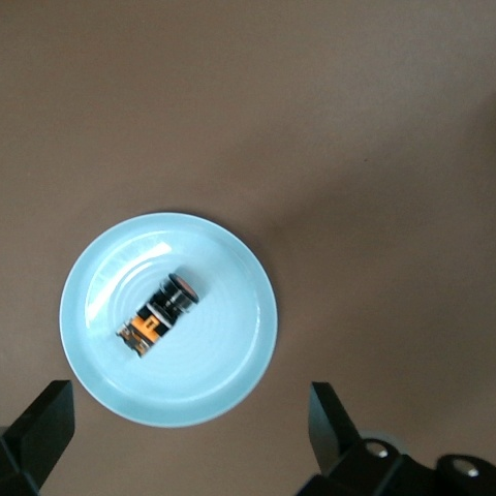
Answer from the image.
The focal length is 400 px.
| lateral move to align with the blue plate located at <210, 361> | Right: 0.4 centimetres |
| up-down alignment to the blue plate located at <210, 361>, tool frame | Down: 5.2 centimetres |
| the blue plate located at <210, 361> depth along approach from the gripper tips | 19.0 centimetres |
